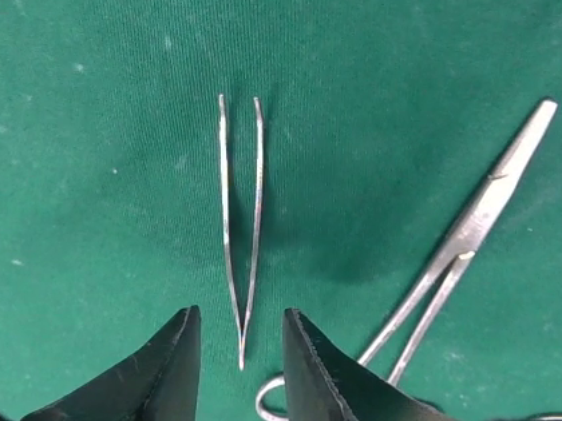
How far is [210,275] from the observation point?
16.1 cm

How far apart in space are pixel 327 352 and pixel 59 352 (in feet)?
0.413

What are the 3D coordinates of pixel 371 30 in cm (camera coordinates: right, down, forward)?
(1.9, -3.9, 11.8)

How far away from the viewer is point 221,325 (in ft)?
0.568

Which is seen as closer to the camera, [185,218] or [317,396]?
[317,396]

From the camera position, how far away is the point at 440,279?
0.506 ft

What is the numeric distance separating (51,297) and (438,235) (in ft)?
0.412

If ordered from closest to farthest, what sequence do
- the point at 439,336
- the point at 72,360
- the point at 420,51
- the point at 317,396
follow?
the point at 317,396
the point at 420,51
the point at 439,336
the point at 72,360

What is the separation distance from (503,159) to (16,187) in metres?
0.132

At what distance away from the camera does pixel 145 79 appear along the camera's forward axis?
0.128m

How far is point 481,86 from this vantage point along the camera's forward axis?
0.123 m

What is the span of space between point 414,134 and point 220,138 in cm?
4.8

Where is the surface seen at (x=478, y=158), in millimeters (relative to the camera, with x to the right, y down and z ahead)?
(48, -12, 133)

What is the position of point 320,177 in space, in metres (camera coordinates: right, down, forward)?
(0.010, -0.008, 0.139)

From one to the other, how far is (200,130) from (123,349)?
0.094m

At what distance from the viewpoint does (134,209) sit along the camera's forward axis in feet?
0.491

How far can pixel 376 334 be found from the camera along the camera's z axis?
0.169m

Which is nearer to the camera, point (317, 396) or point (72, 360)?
point (317, 396)

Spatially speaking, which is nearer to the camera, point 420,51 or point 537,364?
point 420,51

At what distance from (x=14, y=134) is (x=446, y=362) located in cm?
14.9

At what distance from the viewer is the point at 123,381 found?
0.088 meters

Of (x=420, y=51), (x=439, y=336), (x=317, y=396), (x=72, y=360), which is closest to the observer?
(x=317, y=396)

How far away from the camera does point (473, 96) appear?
0.125m
